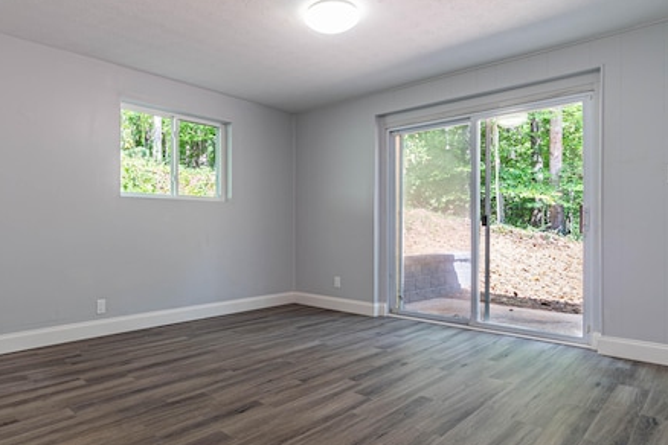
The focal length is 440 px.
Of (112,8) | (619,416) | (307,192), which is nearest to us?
(619,416)

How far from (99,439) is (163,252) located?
272cm

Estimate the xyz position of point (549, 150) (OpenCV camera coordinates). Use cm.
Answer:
(192, -65, 428)

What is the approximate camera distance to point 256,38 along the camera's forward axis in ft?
12.0

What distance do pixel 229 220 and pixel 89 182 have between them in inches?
67.0

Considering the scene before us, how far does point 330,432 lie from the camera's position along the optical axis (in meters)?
2.17

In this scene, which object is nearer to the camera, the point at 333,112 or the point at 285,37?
the point at 285,37

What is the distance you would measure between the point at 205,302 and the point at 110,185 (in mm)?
1678

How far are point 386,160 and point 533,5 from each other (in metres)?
2.35

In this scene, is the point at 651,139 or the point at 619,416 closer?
the point at 619,416

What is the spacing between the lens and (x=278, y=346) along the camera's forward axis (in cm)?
372

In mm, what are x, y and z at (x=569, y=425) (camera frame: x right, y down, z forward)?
(1184, 1043, 2391)

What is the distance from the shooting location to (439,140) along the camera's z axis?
16.5ft

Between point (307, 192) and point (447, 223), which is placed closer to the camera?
point (447, 223)

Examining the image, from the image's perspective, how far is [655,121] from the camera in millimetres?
3657

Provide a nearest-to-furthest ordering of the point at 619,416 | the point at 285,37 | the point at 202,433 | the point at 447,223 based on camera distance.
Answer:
1. the point at 202,433
2. the point at 619,416
3. the point at 285,37
4. the point at 447,223

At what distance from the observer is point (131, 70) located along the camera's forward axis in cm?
423

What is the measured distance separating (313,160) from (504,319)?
2958 millimetres

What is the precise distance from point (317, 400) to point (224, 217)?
306 cm

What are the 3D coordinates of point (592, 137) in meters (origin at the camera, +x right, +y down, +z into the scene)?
(2.15, -0.71, 4.04)

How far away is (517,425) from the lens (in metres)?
2.36

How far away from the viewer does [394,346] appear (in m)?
3.86

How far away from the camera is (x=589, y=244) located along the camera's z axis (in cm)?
405
